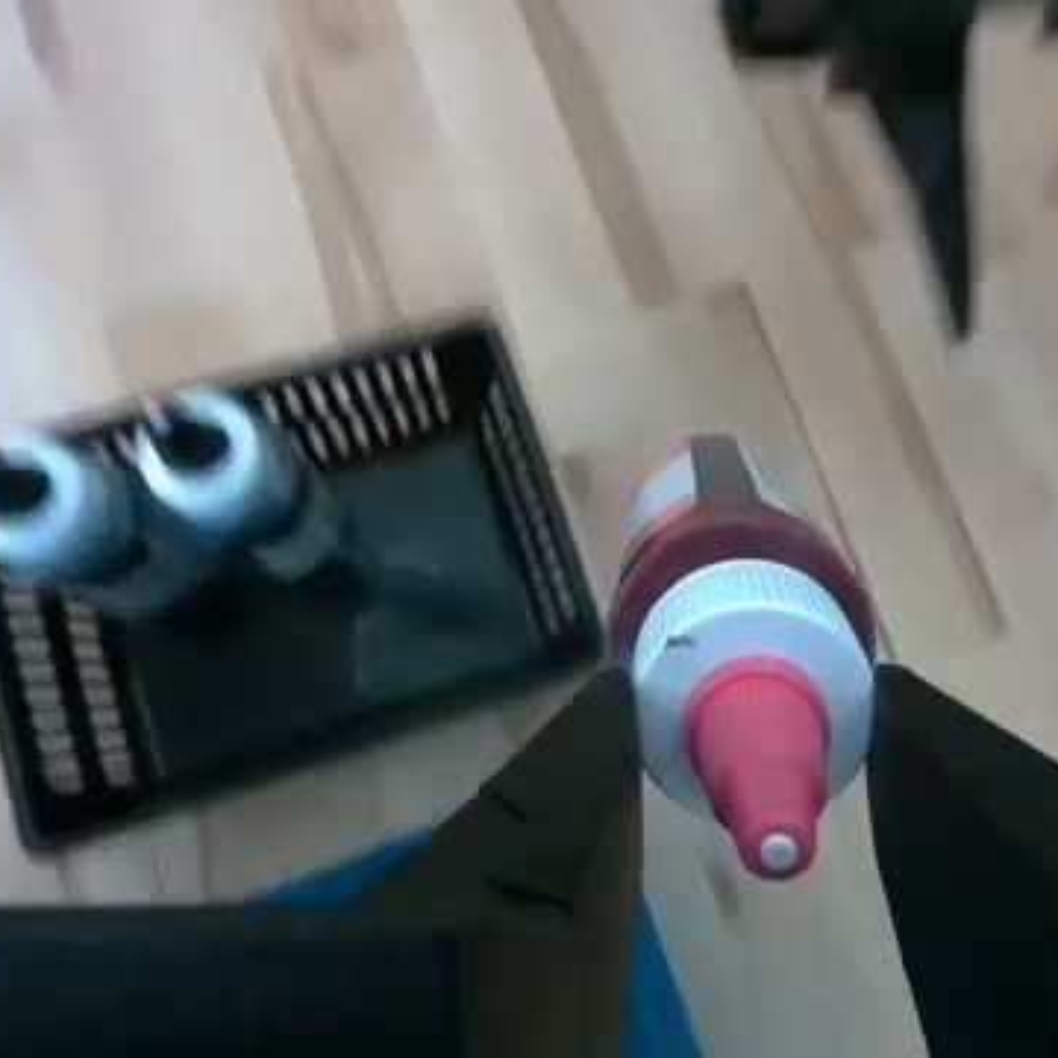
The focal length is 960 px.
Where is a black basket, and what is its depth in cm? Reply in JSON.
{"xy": [154, 709], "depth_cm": 29.4}
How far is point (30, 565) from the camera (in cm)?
21.8
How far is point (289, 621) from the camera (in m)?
0.305
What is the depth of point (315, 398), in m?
0.284
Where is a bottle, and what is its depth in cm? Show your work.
Location: (51, 509)
Opposite edges: (42, 583), (101, 464)
Span in pixels = √((101 − 42)² + (583 − 464)²) = 133 px
True span ≈ 3.2 cm
Distance from the camera = focal length × true span / span in pixels = 960 × 3.2 / 133 = 23.1 cm
